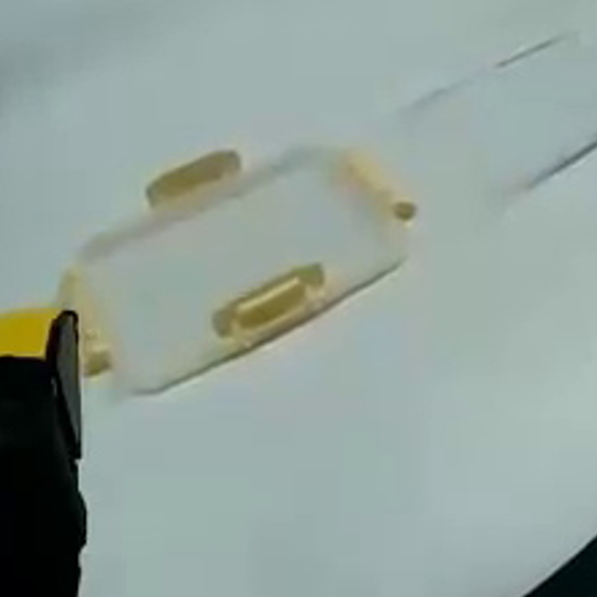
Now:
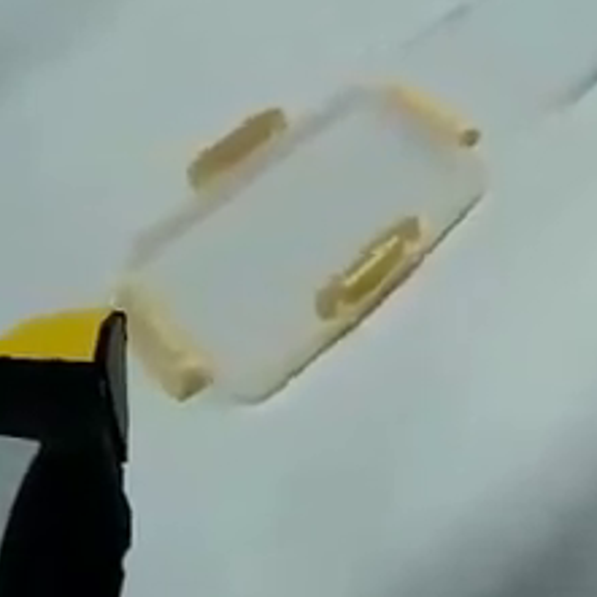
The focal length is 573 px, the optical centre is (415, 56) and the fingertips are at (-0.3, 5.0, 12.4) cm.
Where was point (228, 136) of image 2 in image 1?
[185, 166]
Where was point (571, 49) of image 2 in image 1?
[535, 143]
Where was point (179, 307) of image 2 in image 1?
[107, 303]
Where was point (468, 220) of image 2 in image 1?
[385, 280]
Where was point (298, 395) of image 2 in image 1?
[182, 396]
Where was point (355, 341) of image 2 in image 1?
[245, 363]
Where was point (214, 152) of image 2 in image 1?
[171, 177]
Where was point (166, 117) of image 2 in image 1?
[150, 141]
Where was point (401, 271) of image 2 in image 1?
[305, 311]
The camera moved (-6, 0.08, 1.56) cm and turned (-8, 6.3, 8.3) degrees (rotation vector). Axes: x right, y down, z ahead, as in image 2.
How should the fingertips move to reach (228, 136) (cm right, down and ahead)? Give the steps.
In image 1: (185, 166)
Lens distortion: too large to triangulate
Depth: about 27.3 cm
Right of the camera: about -9.3 cm
Down from the camera: about 4.0 cm
Offset = (right, down, depth) - fingertips = (-9.3, 4.0, 27.3) - (-0.3, 5.0, 12.4) = (-9.0, -1.0, 14.9) cm
Between the fingers? no
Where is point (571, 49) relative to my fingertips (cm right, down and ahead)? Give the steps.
In image 1: (535, 143)
Lens distortion: small
Corrected for the turn = (535, 143) rotated by (8, -6.3, -8.3) degrees = (475, 49)
Disparity in x = 475 - 571 = -96 px
Pixels from centre = 475 - 415 = 60 px
Depth = (focal length * move right - pixels from centre * move ahead) / disparity = (573 * (-6) - 60 * 1.56) / (-96) = (-3438 - 93.6) / (-96) = -3531.6 / (-96) = 36.8 cm
Right of the camera: about 10.3 cm
Down from the camera: about -0.5 cm
Offset = (right, down, depth) - fingertips = (10.3, -0.5, 36.8) - (-0.3, 5.0, 12.4) = (10.6, -5.5, 24.4) cm
Between the fingers? no
